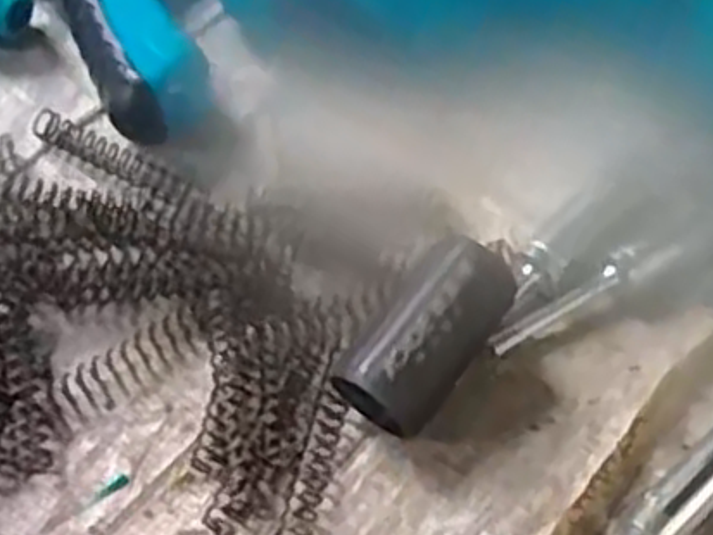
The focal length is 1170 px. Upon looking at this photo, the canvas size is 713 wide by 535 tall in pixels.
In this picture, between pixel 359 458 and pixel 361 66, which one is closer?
pixel 359 458

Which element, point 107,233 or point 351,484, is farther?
point 107,233

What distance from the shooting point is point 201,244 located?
1.384 ft

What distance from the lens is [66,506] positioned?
0.37 m

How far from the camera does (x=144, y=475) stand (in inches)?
14.74

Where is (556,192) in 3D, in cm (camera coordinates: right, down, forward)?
(7.6, -2.8, 44.6)

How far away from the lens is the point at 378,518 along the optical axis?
366mm

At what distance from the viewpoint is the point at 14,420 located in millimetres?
377

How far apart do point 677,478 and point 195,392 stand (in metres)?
0.16

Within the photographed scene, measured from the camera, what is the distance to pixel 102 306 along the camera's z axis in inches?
16.01

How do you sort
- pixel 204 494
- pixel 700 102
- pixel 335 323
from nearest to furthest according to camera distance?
1. pixel 204 494
2. pixel 335 323
3. pixel 700 102

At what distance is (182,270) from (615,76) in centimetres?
18.3

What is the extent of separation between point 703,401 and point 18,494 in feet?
0.76

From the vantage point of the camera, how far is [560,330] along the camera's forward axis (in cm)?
41.3

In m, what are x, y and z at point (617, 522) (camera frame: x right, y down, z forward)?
(0.084, 0.082, 0.375)

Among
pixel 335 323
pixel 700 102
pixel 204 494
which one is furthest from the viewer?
pixel 700 102

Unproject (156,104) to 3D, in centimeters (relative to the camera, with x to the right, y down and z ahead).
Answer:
(-7.5, -6.1, 44.0)

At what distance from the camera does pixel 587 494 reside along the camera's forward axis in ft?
1.21

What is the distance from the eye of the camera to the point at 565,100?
0.46m

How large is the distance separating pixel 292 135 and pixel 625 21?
0.14 m

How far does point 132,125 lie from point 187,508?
15.4cm

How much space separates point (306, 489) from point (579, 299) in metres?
0.12

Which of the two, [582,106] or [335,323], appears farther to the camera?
[582,106]
